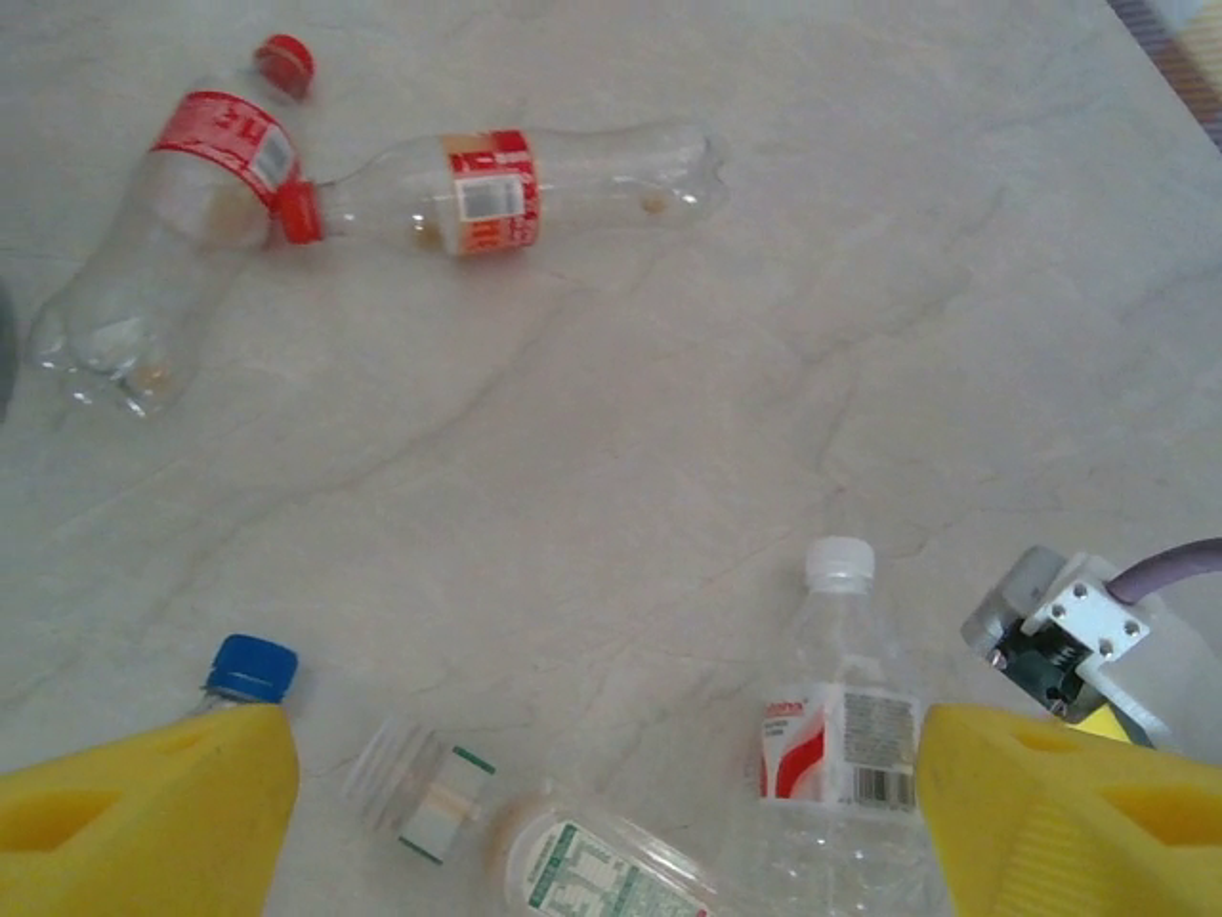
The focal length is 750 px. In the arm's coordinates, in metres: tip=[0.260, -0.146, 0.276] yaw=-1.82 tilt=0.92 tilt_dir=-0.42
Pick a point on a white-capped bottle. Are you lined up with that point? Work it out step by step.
White-capped bottle: pixel (841, 726)
Going straight down, the gripper lands at: (479, 795)
Offset right in the picture ≈ 0.141 m
Offset up in the picture ≈ 0.025 m
Picture right, in the arm's axes = (cos(yaw), sin(yaw)) = (cos(-1.82), sin(-1.82)) = (-0.247, -0.969)
Picture up, in the arm's axes = (-sin(yaw), cos(yaw)) = (0.969, -0.247)
Move = offset right * picture right + offset up * picture up = 0.141 * (-0.247, -0.969) + 0.025 * (0.969, -0.247) = (-0.011, -0.143) m
Target = tip + move = (0.260, -0.146) + (-0.011, -0.143) = (0.249, -0.289) m
Length of the move = sqrt((-0.011)^2 + (-0.143)^2) = 0.143 m
Lined up (within 0.02 m)? 0.143 >= 0.02, so no
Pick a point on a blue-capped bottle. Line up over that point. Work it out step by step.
Blue-capped bottle: pixel (251, 669)
Going straight down, the gripper lands at: (479, 795)
Offset right in the picture ≈ -0.091 m
Offset up in the picture ≈ 0.044 m
Picture right, in the arm's axes = (cos(yaw), sin(yaw)) = (cos(-1.82), sin(-1.82)) = (-0.247, -0.969)
Picture up, in the arm's axes = (-sin(yaw), cos(yaw)) = (0.969, -0.247)
Move = offset right * picture right + offset up * picture up = -0.091 * (-0.247, -0.969) + 0.044 * (0.969, -0.247) = (0.065, 0.077) m
Target = tip + move = (0.260, -0.146) + (0.065, 0.077) = (0.325, -0.069) m
Length of the move = sqrt(0.065^2 + 0.077^2) = 0.101 m
Lined up before the move (within 0.02 m)? 0.101 >= 0.02, so no
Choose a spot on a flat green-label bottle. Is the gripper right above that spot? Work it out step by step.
Flat green-label bottle: pixel (556, 862)
Going straight down, the gripper lands at: (479, 795)
Offset right in the picture ≈ 0.026 m
Offset up in the picture ≈ -0.022 m
Picture right, in the arm's axes = (cos(yaw), sin(yaw)) = (cos(-1.82), sin(-1.82)) = (-0.247, -0.969)
Picture up, in the arm's axes = (-sin(yaw), cos(yaw)) = (0.969, -0.247)
Move = offset right * picture right + offset up * picture up = 0.026 * (-0.247, -0.969) + (-0.022) * (0.969, -0.247) = (-0.028, -0.020) m
Target = tip + move = (0.260, -0.146) + (-0.028, -0.020) = (0.232, -0.166) m
Length of the move = sqrt((-0.028)^2 + (-0.020)^2) = 0.034 m
Lined up (within 0.02 m)? 0.034 >= 0.02, so no
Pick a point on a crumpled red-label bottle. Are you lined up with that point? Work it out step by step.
Crumpled red-label bottle: pixel (163, 213)
Going straight down, the gripper lands at: (479, 795)
Offset right in the picture ≈ -0.161 m
Offset up in the picture ≈ 0.242 m
Picture right, in the arm's axes = (cos(yaw), sin(yaw)) = (cos(-1.82), sin(-1.82)) = (-0.247, -0.969)
Picture up, in the arm's axes = (-sin(yaw), cos(yaw)) = (0.969, -0.247)
Move = offset right * picture right + offset up * picture up = -0.161 * (-0.247, -0.969) + 0.242 * (0.969, -0.247) = (0.274, 0.096) m
Target = tip + move = (0.260, -0.146) + (0.274, 0.096) = (0.534, -0.050) m
Length of the move = sqrt(0.274^2 + 0.096^2) = 0.290 m
Lined up (within 0.02 m)? 0.290 >= 0.02, so no
